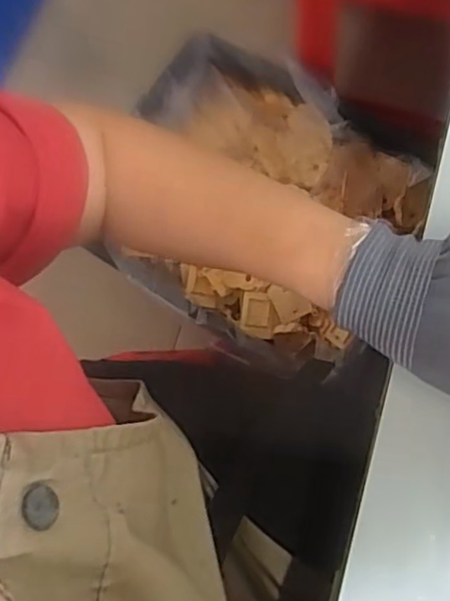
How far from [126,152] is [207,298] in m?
0.604

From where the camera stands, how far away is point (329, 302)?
31.2 cm

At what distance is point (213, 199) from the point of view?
1.122 feet

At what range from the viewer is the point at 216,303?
3.174 feet

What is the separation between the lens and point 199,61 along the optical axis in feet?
3.414

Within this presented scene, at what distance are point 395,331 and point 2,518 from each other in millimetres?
175

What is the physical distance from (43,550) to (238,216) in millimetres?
184

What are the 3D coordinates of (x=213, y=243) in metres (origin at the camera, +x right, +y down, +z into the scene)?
(-0.005, -0.034, 0.344)

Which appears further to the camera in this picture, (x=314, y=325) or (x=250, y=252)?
(x=314, y=325)

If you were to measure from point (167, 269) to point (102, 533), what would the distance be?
76.3 cm

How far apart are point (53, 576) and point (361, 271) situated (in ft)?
0.576

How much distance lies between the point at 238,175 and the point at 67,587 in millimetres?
213

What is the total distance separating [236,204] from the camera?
0.338 meters

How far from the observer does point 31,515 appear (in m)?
0.212

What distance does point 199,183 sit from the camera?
1.139 ft

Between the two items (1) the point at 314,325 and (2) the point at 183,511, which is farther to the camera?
(1) the point at 314,325

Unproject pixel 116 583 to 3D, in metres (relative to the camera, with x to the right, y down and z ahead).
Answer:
(-0.035, 0.094, 0.235)

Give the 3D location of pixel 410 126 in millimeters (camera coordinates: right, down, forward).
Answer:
(309, -293, 955)

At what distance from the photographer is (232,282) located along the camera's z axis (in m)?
0.928

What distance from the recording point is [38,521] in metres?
0.213
